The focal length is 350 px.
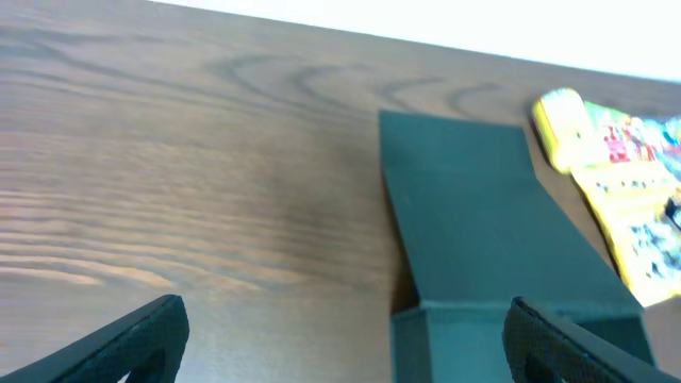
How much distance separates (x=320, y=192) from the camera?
368 millimetres

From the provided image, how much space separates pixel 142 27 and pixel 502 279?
48.2 cm

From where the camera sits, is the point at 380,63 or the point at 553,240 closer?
the point at 553,240

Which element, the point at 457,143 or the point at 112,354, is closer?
the point at 112,354

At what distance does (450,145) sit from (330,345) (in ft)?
0.883

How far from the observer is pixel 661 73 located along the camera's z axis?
57.0 centimetres

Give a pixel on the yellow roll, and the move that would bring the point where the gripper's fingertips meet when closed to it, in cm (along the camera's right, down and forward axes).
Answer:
(563,127), offset (26.9, -11.3, 32.3)

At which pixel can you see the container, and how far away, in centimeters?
[467,213], 36.2 centimeters

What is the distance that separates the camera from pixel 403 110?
436 mm

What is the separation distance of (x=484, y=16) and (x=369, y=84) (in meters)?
0.198

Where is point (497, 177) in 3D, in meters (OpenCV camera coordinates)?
(0.187, -0.018, 0.419)

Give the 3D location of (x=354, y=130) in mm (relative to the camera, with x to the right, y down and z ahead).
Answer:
(13, -73, 409)

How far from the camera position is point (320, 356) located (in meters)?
0.303

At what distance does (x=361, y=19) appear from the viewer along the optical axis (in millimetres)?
473

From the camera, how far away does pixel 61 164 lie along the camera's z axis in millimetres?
328

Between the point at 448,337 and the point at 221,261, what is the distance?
227 mm

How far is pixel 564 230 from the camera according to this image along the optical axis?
36.3 cm

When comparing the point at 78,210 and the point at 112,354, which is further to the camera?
the point at 78,210

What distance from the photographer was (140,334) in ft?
0.247
